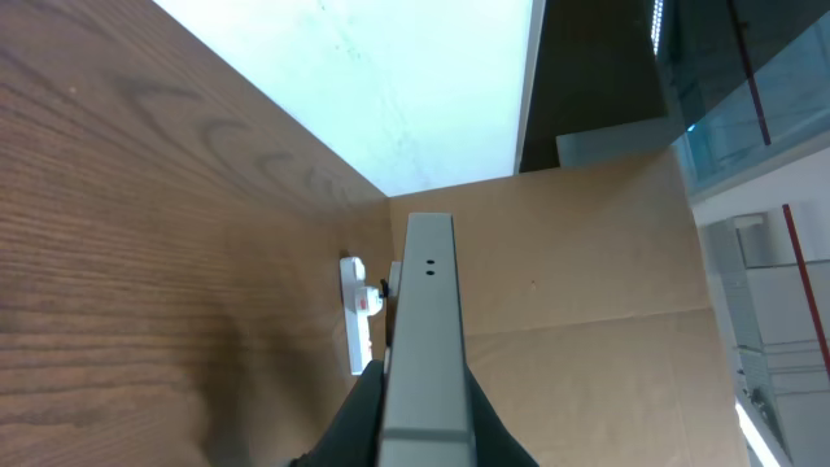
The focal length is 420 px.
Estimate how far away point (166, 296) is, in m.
0.349
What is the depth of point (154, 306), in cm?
33.6
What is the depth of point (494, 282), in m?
1.123
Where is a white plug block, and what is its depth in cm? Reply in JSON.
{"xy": [361, 297], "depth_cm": 73.4}
